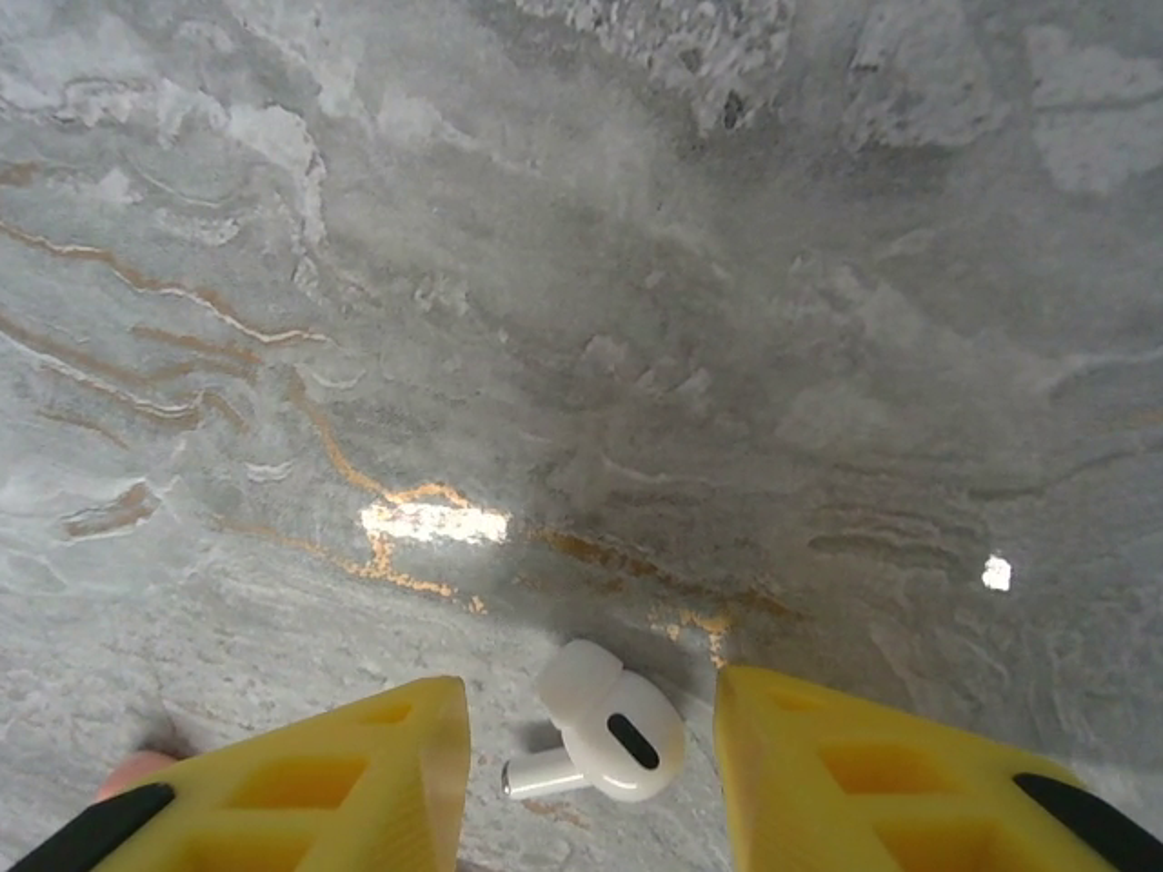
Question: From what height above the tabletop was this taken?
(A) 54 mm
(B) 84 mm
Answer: B

